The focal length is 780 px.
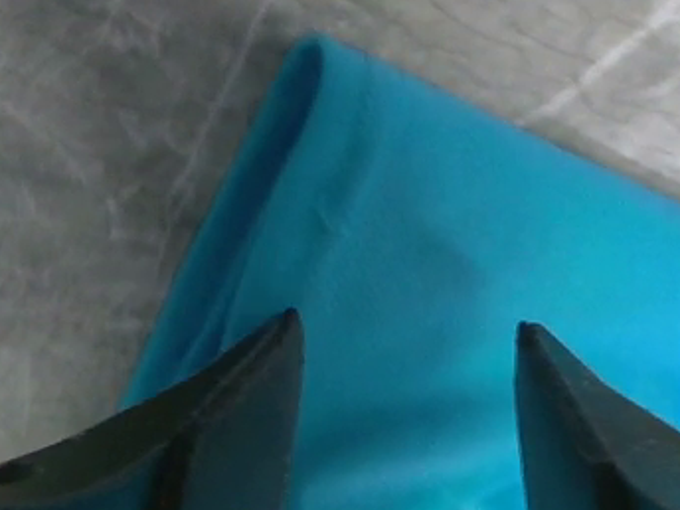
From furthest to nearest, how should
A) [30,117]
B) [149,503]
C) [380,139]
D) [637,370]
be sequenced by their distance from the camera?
[637,370], [380,139], [30,117], [149,503]

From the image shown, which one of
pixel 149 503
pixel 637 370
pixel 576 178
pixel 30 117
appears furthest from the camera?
pixel 637 370

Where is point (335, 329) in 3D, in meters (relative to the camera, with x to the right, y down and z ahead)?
(-0.001, 0.017, 0.176)

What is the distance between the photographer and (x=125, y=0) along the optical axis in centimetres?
13.3

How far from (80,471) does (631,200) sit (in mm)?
156

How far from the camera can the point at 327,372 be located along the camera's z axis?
181mm

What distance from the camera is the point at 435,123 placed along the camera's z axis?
16.2cm

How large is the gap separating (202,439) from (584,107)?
0.125 m

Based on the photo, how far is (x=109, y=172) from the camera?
0.483 feet

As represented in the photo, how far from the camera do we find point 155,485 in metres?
0.079

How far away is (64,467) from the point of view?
8.1cm

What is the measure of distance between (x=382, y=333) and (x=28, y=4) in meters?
0.099

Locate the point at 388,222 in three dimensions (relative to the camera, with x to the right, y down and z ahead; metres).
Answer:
(0.011, -0.007, 0.169)

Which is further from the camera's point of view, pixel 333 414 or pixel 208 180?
pixel 333 414

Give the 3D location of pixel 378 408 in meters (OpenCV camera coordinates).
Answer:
(0.010, 0.038, 0.191)

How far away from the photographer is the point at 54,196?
146 mm

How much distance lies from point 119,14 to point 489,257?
0.097 meters

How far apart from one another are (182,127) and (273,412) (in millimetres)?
56

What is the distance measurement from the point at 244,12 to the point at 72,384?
3.31 inches

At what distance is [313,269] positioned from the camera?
16.7 cm

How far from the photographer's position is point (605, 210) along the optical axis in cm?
19.2

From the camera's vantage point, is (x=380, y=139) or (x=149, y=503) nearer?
(x=149, y=503)

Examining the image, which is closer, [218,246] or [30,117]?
[30,117]
